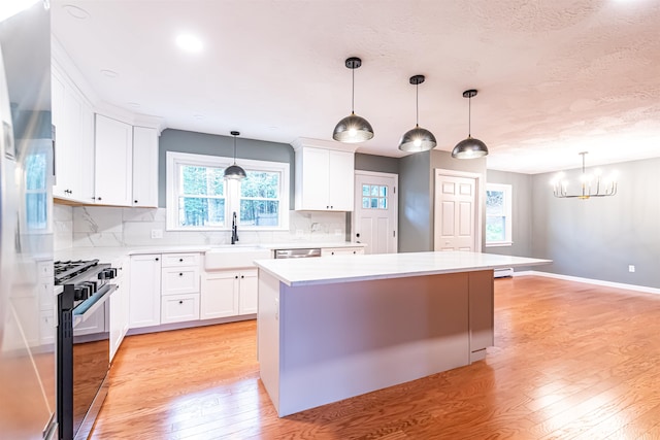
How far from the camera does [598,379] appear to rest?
7.73 ft

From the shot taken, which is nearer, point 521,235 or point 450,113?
point 450,113

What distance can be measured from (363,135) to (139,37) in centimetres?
164

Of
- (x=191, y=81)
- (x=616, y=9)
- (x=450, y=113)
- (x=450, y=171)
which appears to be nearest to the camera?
(x=616, y=9)

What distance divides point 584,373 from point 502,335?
853mm

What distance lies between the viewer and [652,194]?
531 centimetres

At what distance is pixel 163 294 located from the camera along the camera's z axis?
3326 millimetres

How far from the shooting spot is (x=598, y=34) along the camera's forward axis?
6.37 feet

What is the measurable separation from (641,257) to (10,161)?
7.93 m

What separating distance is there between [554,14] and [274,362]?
8.89 ft

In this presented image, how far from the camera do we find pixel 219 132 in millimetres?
4066

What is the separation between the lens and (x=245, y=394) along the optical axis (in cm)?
214

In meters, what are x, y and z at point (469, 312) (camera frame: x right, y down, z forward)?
(1.20, 0.80, 2.60)

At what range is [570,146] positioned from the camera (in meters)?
4.72

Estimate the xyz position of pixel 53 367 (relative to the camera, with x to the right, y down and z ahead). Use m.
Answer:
(-0.74, 0.40, 0.81)

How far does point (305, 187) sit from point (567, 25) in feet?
10.3

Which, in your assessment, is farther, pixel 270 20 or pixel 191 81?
pixel 191 81

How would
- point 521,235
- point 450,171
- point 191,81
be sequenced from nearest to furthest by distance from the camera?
point 191,81
point 450,171
point 521,235

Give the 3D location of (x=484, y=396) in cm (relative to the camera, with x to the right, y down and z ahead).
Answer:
(109, 124, 213)

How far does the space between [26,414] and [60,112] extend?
2513 millimetres

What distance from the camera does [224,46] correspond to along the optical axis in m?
2.12

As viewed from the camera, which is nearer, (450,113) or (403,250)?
(450,113)

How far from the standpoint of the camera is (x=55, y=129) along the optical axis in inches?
85.0
